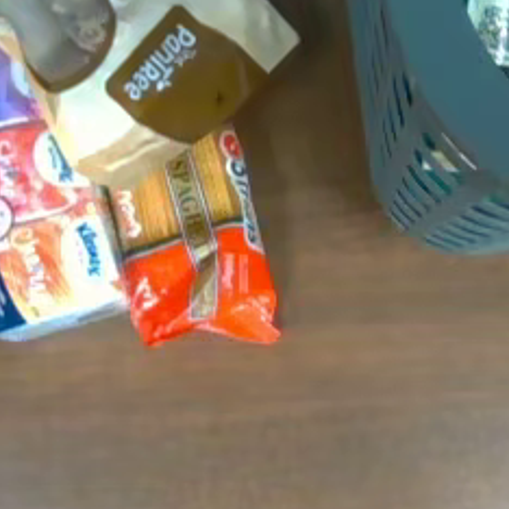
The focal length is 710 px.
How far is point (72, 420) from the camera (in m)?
0.406
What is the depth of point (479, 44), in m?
0.161
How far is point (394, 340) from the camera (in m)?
0.430
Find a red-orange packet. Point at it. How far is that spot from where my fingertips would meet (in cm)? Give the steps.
Where the fingertips would meet: at (301, 498), depth ~ 9.5 cm
Red-orange packet: at (196, 268), depth ~ 38.5 cm
Forward = object depth - fingertip depth = 38.5 - 9.5 = 29.0 cm
Right of the fingertips ~ -5.9 cm
Down from the fingertips ~ -2.3 cm
Total distance = sqrt(forward**2 + right**2 + down**2) = sqrt(29.0**2 + (-5.9)**2 + (-2.3)**2) = 29.7 cm
